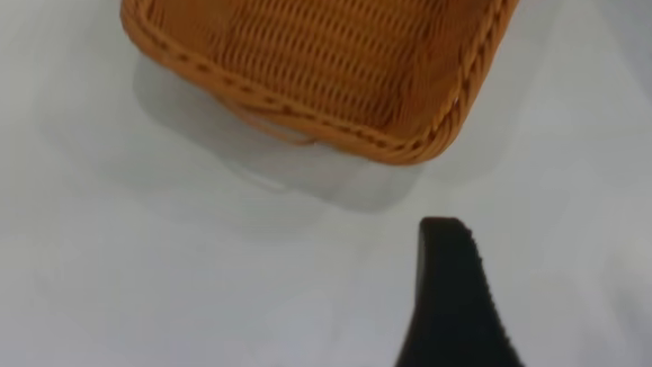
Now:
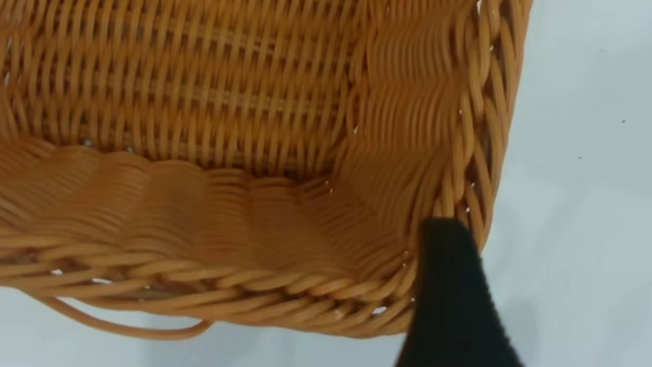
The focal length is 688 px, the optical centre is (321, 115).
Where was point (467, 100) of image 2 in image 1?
[461, 72]
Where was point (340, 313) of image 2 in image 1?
[375, 145]
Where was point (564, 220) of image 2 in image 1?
[521, 216]
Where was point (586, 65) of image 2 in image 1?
[550, 126]
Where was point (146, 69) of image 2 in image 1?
[284, 58]
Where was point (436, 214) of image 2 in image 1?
[433, 116]
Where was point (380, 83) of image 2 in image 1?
[417, 90]
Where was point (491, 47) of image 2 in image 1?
[478, 49]
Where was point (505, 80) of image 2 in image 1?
[482, 64]
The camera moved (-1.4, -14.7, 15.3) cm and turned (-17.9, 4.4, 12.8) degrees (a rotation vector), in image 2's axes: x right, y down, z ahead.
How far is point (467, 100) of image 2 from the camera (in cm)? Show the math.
Match in image 1: (461, 72)
Lens distortion: small
Without the rotation = (461, 72) rotated by (17.9, -4.4, -12.8) degrees = (377, -179)
Disparity in y = -179 - 100 = -279 px
Pixels from centre = -179 - 115 = -294 px
Depth = (focal length * move down - pixels from centre * move ahead) / disparity = (688 * (-14.7) - (-294) * 15.3) / (-279) = (-10113.6 - (-4498.2)) / (-279) = -5615.4 / (-279) = 20.1 cm
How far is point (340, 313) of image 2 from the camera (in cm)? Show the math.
Match in image 1: (375, 145)
Lens distortion: small
Without the rotation = (375, 145) rotated by (17.9, -4.4, -12.8) degrees = (304, -80)
Disparity in y = -80 - 313 = -393 px
Pixels from centre = -80 - 115 = -195 px
Depth = (focal length * move down - pixels from centre * move ahead) / disparity = (688 * (-14.7) - (-195) * 15.3) / (-393) = (-10113.6 - (-2983.5)) / (-393) = -7130.1 / (-393) = 18.1 cm
